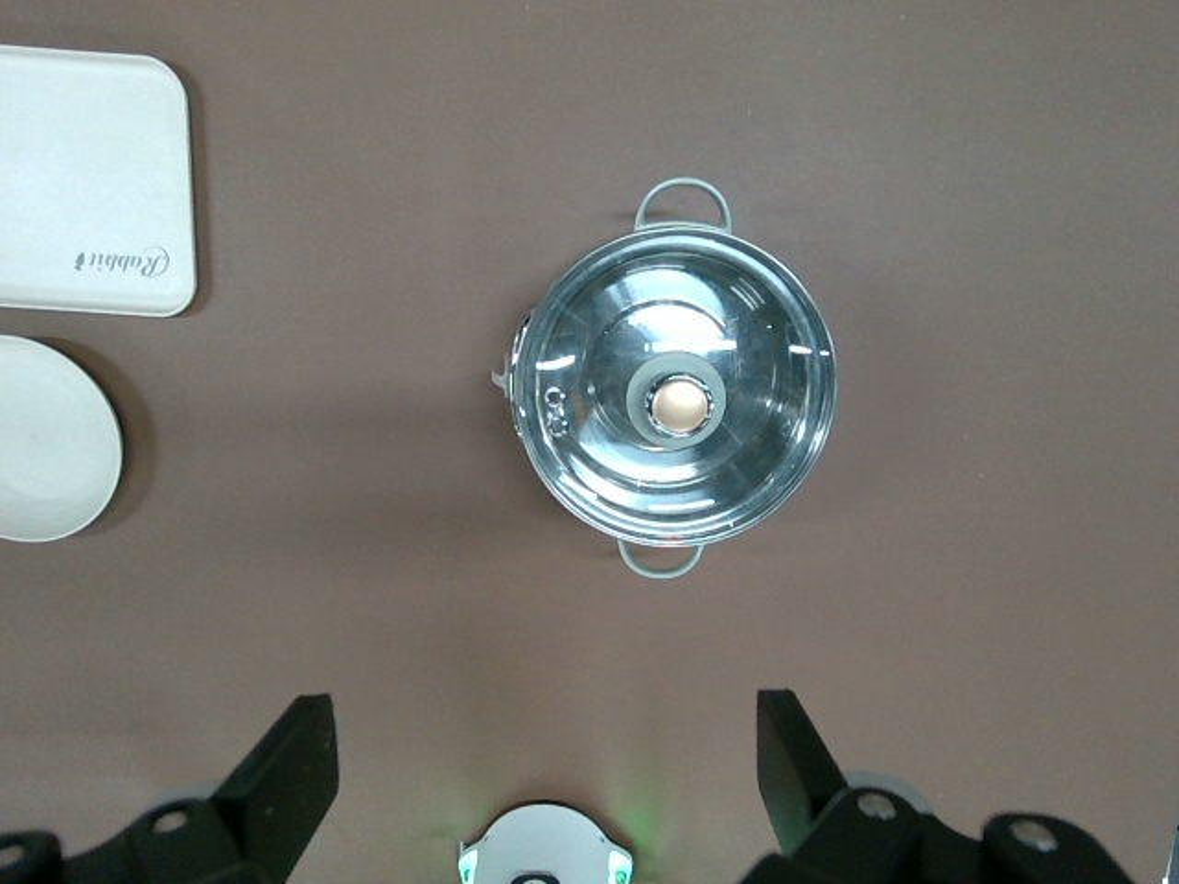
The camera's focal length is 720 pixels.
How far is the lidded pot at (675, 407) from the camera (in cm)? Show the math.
Physical size ≈ 24.2 cm
Edges: (556, 497), (793, 276)
Size in the image = √((793 - 556)² + (497 - 276)²) = 324 px
Depth = focal length · physical size / size in the image = 720 · 24.2 / 324 = 53.8 cm
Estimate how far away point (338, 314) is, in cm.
65.7
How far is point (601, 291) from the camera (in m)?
0.560
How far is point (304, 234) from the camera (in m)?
0.642
